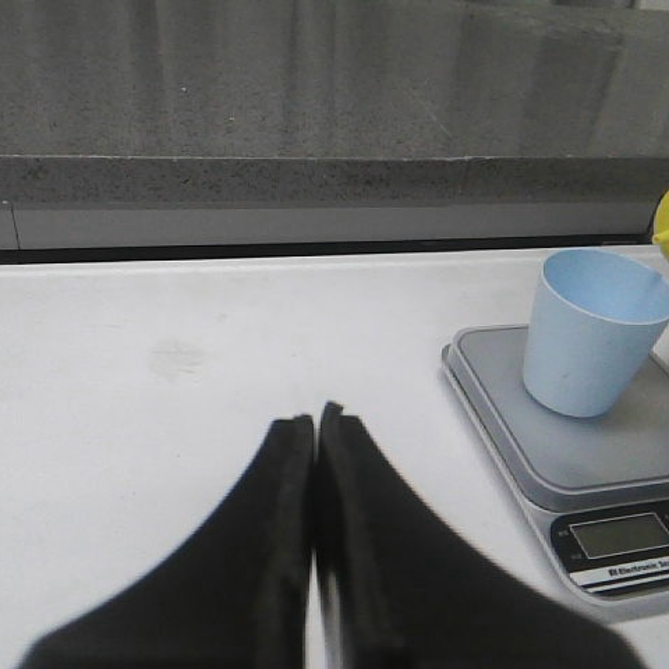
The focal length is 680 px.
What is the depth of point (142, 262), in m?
0.59
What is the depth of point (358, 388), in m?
0.48
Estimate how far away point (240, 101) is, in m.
0.65
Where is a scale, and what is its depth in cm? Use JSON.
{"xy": [637, 498], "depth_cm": 38.5}
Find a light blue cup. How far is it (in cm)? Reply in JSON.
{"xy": [572, 365], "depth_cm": 39.0}
